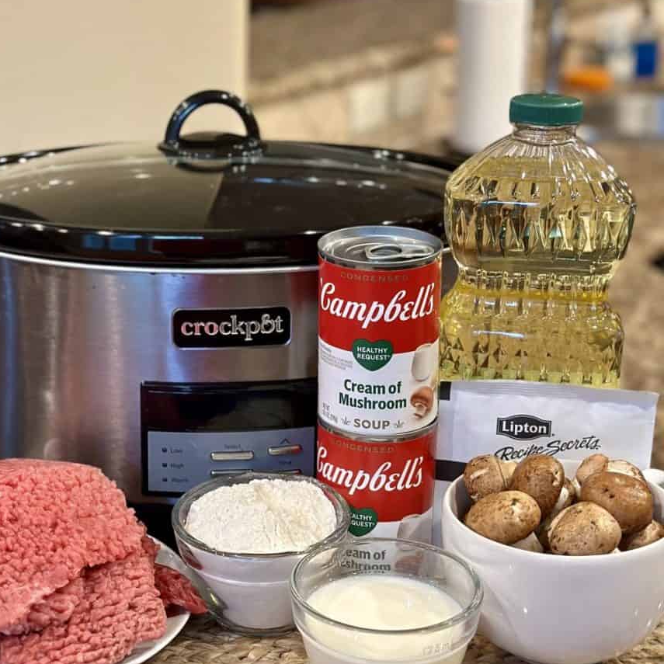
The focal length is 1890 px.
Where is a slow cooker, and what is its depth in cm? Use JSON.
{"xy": [143, 297], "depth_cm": 111.7}
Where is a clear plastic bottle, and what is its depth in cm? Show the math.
Pixel: (536, 253)
Edges: (526, 377), (545, 94)
Size in pixels = √((545 − 526)² + (377 − 94)²) = 284 px
Actual size ≈ 16.7 cm
Distance from the camera = focal length × actual size / size in pixels = 1890 × 16.7 / 284 = 111.1 cm
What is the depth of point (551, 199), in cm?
109.5
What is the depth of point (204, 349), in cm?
112.4
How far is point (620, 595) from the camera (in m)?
0.991
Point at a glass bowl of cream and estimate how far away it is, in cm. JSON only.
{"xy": [385, 624], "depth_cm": 99.7}
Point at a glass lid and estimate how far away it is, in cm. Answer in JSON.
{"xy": [182, 198], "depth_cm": 117.5}
